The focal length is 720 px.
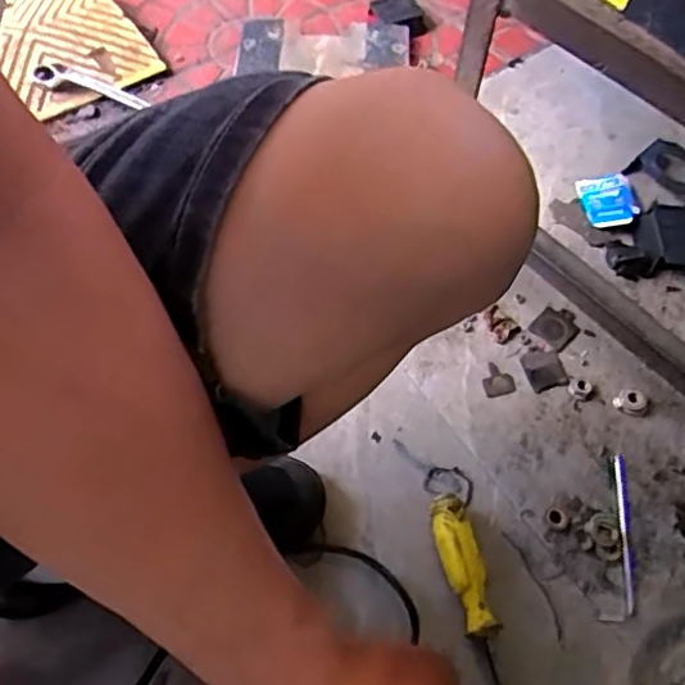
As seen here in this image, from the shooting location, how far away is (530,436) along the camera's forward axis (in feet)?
2.282

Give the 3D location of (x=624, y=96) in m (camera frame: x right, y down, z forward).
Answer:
(0.343, -0.299, 0.880)

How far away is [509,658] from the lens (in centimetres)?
59.1

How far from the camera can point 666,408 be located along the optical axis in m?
0.719

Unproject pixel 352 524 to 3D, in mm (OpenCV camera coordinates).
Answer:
(9, 162, 643)

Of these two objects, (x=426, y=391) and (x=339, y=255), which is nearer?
(x=339, y=255)

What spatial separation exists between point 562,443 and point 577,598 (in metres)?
0.141

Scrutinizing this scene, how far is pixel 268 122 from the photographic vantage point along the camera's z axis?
0.947ft

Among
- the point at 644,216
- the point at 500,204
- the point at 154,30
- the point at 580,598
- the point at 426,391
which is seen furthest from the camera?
the point at 154,30

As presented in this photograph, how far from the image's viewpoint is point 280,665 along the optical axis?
0.317 metres

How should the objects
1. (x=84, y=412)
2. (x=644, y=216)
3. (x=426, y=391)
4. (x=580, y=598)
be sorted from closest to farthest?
(x=84, y=412), (x=580, y=598), (x=426, y=391), (x=644, y=216)

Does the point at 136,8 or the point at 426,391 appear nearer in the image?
the point at 426,391

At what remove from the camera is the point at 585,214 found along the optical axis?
824 mm

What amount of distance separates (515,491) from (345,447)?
0.161m

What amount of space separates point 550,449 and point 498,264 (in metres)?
0.420

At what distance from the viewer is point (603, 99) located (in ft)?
2.924

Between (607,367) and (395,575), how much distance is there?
0.304 meters

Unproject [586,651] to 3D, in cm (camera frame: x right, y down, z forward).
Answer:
(20.4, 25.8, 60.3)

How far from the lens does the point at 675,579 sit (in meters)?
0.640

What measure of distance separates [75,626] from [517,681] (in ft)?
1.185

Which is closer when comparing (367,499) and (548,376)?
(367,499)

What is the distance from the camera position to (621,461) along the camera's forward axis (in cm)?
68.5
